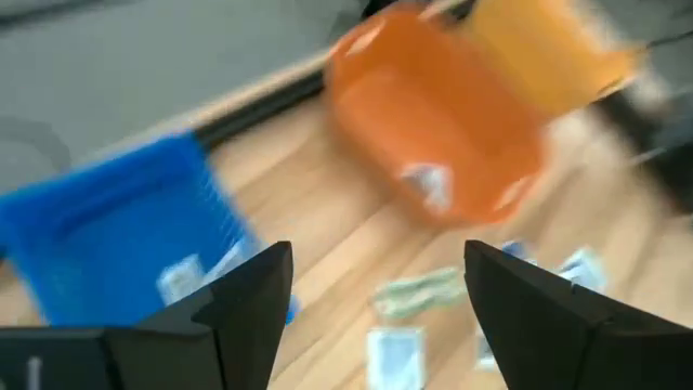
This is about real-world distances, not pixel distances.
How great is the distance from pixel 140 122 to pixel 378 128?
3.486 ft

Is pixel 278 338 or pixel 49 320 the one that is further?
pixel 49 320

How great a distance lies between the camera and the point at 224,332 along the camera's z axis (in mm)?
61

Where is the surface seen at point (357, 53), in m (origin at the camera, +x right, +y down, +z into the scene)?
(0.008, -0.136, 0.329)

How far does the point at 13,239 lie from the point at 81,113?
3.745 feet

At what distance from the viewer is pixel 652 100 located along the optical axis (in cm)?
54.4

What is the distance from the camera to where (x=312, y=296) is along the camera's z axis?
0.946 feet

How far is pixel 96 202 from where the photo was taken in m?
0.240

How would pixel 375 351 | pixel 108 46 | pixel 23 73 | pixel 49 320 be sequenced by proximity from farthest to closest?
pixel 108 46 > pixel 23 73 > pixel 375 351 > pixel 49 320

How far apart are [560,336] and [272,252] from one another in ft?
0.222

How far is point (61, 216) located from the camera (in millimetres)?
227

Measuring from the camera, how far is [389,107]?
377 mm

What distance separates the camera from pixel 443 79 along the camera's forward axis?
0.368 metres

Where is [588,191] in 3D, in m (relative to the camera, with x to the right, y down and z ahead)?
(0.305, -0.009, 0.443)

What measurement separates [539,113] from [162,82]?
119.8 cm

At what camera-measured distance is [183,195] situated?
278 millimetres

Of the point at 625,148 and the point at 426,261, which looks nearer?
the point at 426,261
